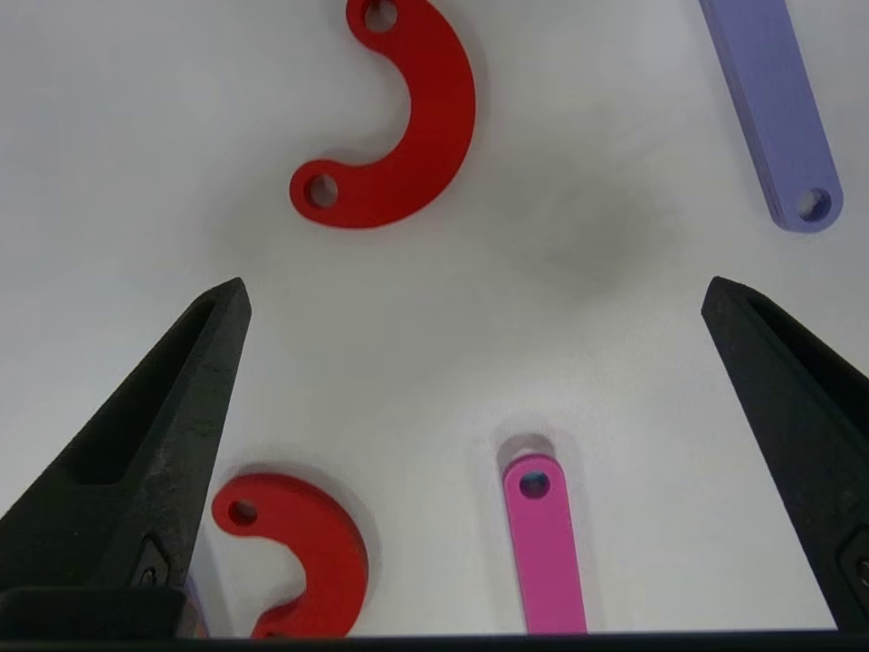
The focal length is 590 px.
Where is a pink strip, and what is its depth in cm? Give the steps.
Position in the image: (545, 564)
Edges: (513, 550), (574, 541)
Size in the image = √((574 − 513)² + (550 − 541)²) = 62 px
Physical size ≈ 2.0 cm
Distance from the camera = focal length × physical size / size in the image = 590 × 2.0 / 62 = 19.0 cm
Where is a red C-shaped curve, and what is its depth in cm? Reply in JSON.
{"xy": [388, 186], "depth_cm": 16.8}
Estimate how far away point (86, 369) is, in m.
0.187
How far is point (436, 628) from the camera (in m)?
0.206
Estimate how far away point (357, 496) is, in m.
0.196
